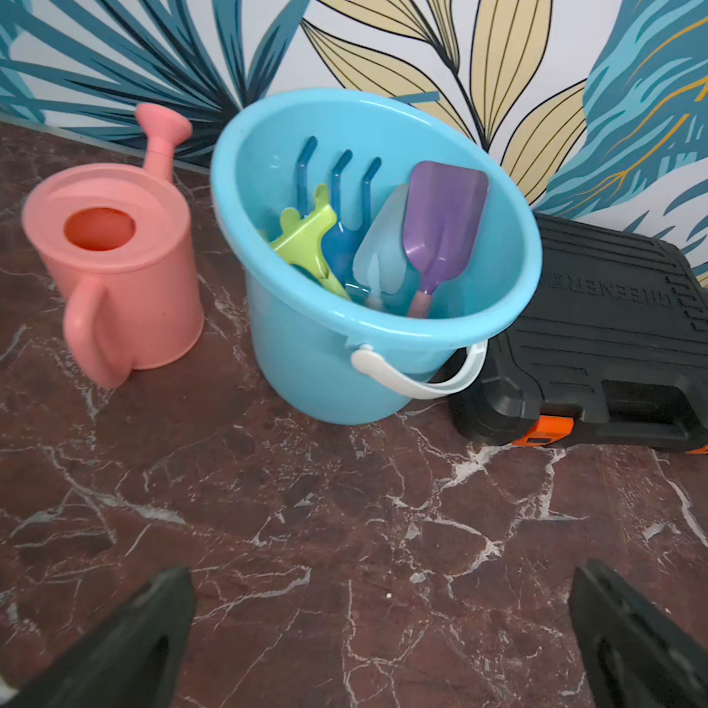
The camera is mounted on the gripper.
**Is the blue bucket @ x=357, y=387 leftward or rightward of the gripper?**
Left.

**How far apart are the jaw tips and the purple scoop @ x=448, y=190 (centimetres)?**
30.1 cm.

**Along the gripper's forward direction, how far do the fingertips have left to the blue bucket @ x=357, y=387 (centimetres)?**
17.8 cm.

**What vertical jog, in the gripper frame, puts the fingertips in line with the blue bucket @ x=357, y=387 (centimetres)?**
6.0 cm down.

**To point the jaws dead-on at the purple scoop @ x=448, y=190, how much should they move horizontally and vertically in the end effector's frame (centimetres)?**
5.6 cm to the right / 5.2 cm up.

